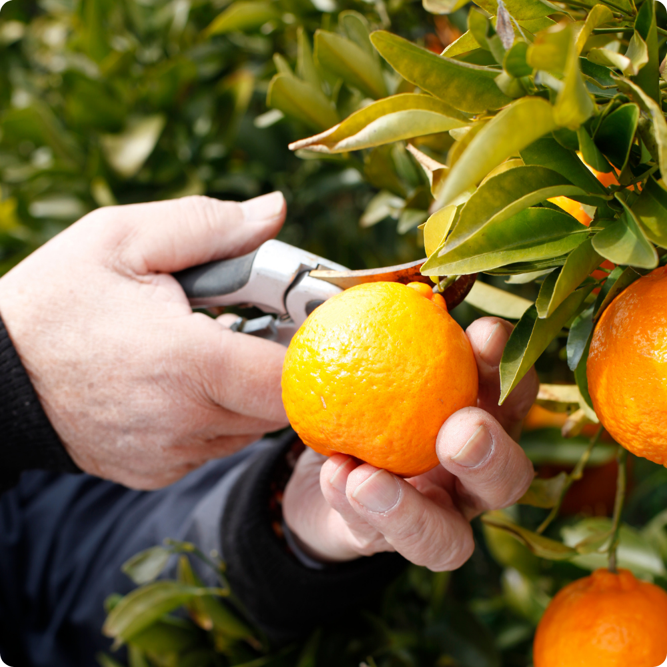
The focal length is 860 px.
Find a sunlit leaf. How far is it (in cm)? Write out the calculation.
Pixel: (387, 123)
Edges: (289, 146), (459, 111)
Span in the image = √((459 - 289)² + (146 - 111)²) = 174 px
Real span ≈ 5.8 cm
Distance = focal length · real span / span in the image = 860 · 5.8 / 174 = 28.7 cm
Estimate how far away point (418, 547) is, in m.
0.355
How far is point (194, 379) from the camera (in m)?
0.424
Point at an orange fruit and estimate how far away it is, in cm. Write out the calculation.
Pixel: (378, 377)
Edges: (287, 413), (467, 339)
Span in the image = √((467 - 287)² + (413 - 339)²) = 195 px
Real span ≈ 7.2 cm
Distance = focal length · real span / span in the image = 860 · 7.2 / 195 = 31.8 cm
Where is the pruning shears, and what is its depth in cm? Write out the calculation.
Pixel: (289, 285)
Edges: (185, 290), (473, 279)
Span in the image = √((473 - 185)² + (290 - 279)²) = 288 px
Real span ≈ 13.4 cm
Distance = focal length · real span / span in the image = 860 · 13.4 / 288 = 40.0 cm
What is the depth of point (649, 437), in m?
0.298
